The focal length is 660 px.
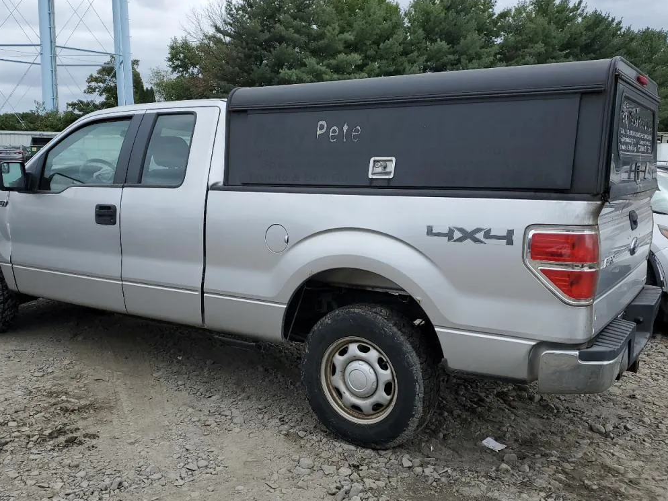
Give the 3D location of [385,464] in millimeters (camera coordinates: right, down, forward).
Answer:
(283, 1187, 3655)

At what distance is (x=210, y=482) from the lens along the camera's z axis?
135 inches

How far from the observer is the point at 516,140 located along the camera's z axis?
3254mm

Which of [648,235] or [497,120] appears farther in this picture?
[648,235]

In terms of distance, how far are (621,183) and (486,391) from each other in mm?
1977

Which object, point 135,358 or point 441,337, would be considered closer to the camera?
point 441,337

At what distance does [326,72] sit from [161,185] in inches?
1111

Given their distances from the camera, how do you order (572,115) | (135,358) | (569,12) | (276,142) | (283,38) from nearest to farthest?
(572,115)
(276,142)
(135,358)
(283,38)
(569,12)

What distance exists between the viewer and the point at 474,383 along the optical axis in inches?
193

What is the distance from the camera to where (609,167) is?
3106 millimetres

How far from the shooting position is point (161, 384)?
4771mm

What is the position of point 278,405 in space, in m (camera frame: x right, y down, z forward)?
(-0.38, 1.06, 4.46)

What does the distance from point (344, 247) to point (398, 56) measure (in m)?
32.6

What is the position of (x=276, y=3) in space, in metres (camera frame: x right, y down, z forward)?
(-2.88, -12.26, 33.01)

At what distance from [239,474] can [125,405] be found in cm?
124

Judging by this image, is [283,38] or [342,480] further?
[283,38]

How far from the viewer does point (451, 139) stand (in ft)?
11.2

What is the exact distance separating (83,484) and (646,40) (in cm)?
5461

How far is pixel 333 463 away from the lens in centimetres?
367

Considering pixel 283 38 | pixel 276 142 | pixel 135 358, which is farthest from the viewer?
pixel 283 38

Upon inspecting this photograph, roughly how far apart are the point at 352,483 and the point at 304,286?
1.15m

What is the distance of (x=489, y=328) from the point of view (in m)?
3.30

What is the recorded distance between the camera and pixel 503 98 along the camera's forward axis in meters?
3.29
